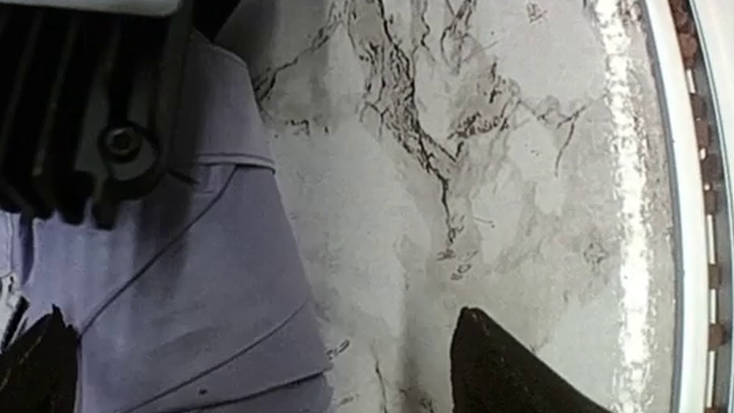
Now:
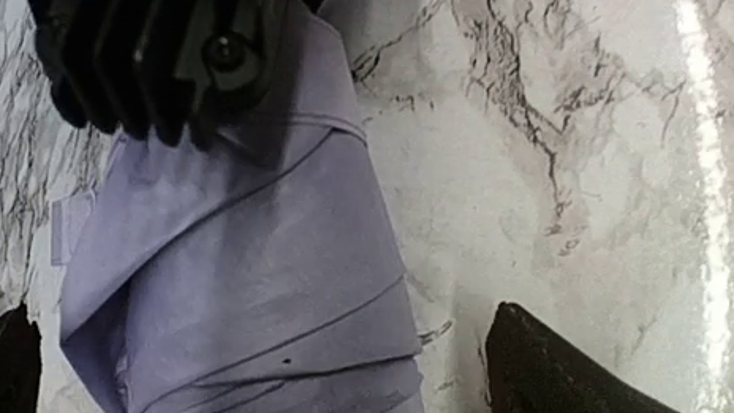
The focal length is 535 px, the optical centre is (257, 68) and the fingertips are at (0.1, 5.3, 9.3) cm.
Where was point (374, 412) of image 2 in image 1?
out of view
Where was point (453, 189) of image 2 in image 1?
[347, 214]
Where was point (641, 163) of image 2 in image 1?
[534, 190]
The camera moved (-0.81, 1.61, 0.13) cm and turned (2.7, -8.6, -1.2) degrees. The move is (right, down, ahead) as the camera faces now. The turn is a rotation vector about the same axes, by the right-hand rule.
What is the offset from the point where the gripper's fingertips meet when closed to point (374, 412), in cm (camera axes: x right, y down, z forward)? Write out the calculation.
Same point in image 1: out of view, so can't triangulate
Depth: about 9.4 cm
Right of the camera: about 2.4 cm
Down from the camera: about 7.1 cm
Offset = (right, down, depth) - fingertips = (2.4, 7.1, 9.4) - (0.1, 5.3, 9.3) = (2.3, 1.8, 0.1) cm
Between the fingers? maybe
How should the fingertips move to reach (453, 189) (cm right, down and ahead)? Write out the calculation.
Same point in image 1: (347, 214)
Lens distortion: large, but it has little effect on this depth
With the camera's turn undone = (347, 214) rotated by (-2.7, 8.6, 1.2) degrees = (431, 250)
Parallax in y = 250 - 189 = 61 px
Pixels from centre = 250 - 68 = 182 px
Depth = (focal length * move down - pixels from centre * move ahead) / parallax = (535 * 1.61 - 182 * 0.13) / 61 = (861.35 - 23.66) / 61 = 837.69 / 61 = 13.7 cm
Right of the camera: about 5.4 cm
Down from the camera: about 3.3 cm
Offset = (right, down, depth) - fingertips = (5.4, 3.3, 13.7) - (0.1, 5.3, 9.3) = (5.3, -2.0, 4.4) cm
Between the fingers? no
